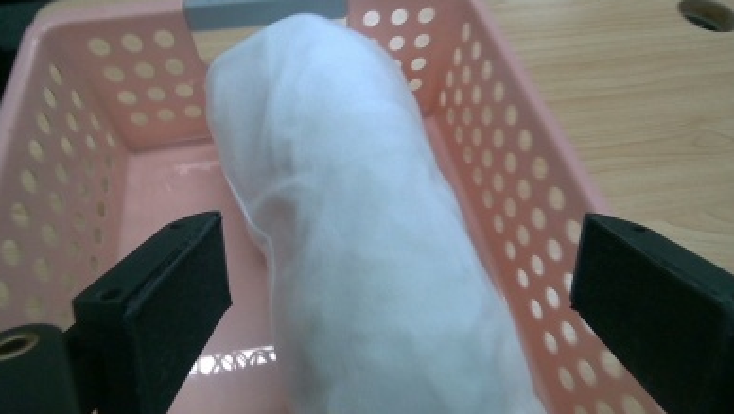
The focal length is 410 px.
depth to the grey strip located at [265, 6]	0.200 metres
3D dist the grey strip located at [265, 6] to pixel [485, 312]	0.173 metres
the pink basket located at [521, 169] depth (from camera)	0.183 metres
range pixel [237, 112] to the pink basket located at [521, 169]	0.131 metres
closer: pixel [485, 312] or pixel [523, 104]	pixel [485, 312]
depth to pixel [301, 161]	0.154 metres
